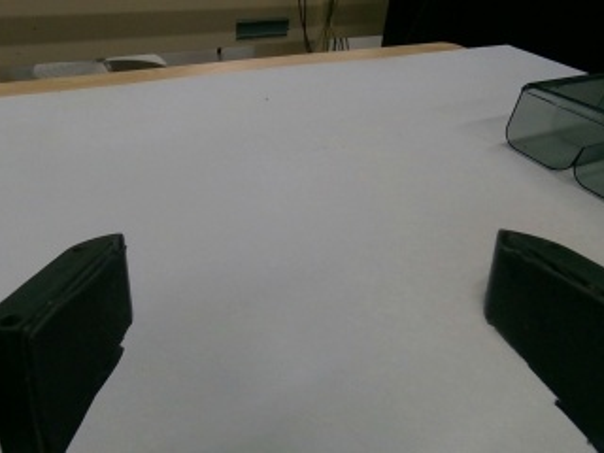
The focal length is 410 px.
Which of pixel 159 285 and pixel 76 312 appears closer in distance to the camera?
pixel 76 312

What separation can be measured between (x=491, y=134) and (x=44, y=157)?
1.162 feet

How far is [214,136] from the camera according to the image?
12.25 inches

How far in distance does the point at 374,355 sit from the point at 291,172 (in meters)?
0.146

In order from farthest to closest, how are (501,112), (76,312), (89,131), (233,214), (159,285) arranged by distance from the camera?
(501,112) > (89,131) > (233,214) > (159,285) > (76,312)

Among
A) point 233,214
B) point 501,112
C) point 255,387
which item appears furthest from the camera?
point 501,112

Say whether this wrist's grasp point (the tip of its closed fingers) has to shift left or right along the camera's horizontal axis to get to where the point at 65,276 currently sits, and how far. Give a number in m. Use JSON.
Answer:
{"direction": "left", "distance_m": 0.041}

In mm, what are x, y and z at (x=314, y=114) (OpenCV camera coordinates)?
(10, -99, 363)

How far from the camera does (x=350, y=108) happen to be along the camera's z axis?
0.380 m

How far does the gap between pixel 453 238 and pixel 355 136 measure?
0.129 metres

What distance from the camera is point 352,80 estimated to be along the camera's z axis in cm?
44.1

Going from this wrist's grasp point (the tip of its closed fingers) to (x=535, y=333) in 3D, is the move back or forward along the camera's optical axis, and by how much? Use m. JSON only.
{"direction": "back", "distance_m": 0.029}

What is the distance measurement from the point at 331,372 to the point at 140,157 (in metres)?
0.198

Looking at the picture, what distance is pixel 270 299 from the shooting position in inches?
7.59

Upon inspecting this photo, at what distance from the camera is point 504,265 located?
91 mm

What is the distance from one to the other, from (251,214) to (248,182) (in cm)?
3.5

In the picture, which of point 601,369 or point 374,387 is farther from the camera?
point 374,387

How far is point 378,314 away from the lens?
19.4cm

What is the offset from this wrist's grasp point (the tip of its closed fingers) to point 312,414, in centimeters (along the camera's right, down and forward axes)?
(0.4, 6.2, 3.8)

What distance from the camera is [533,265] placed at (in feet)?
0.278

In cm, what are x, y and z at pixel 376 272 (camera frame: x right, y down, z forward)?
(3.8, 2.4, 21.6)

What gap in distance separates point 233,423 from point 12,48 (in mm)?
1385

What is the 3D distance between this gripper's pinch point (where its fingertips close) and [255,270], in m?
0.096

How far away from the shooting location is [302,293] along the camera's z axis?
198mm

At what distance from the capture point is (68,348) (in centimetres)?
6.4

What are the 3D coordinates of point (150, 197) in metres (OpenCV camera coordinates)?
(-0.093, -0.018, 0.243)
